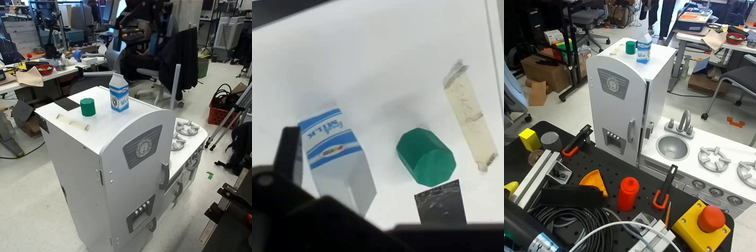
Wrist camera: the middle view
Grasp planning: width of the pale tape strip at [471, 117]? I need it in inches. ~1.0 in.
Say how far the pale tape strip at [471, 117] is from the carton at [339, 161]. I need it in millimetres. ~171 mm.
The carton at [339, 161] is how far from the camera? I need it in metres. ~0.269 m.
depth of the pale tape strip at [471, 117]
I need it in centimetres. ~37.9 cm.
